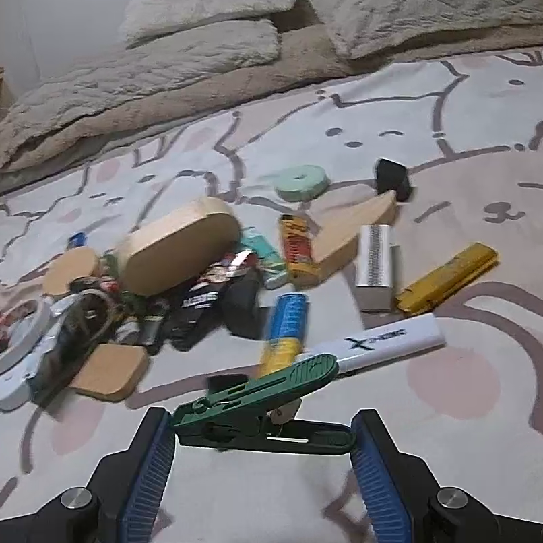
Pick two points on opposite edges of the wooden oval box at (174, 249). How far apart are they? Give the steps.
True span ≈ 9.2 cm
Edges: (117, 280), (236, 217)
Apparent span = √((236 - 117)² + (280 - 217)²) = 135 px
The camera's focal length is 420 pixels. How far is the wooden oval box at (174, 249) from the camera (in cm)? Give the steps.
Depth = focal length × true span / apparent span = 420 × 9.2 / 135 = 28.6 cm
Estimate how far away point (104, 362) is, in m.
0.271
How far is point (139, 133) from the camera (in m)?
0.717
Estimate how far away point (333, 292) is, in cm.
26.1
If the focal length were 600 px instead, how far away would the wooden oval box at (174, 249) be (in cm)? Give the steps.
Depth = focal length × true span / apparent span = 600 × 9.2 / 135 = 40.9 cm
